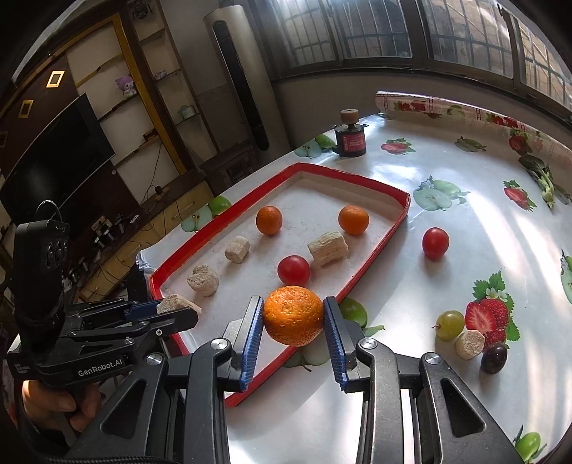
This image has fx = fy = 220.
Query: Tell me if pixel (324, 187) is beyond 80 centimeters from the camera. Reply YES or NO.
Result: NO.
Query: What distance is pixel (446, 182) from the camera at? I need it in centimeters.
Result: 27.9 centimeters from the camera.
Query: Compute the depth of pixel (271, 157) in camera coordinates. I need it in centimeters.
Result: Somewhere near 196.8 centimeters.
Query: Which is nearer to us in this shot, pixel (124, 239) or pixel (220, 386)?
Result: Pixel (220, 386) is in front.
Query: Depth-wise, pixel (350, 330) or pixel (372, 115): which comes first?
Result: Pixel (350, 330), I think.
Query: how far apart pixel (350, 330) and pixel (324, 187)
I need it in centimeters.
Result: Approximately 28.0 centimeters.
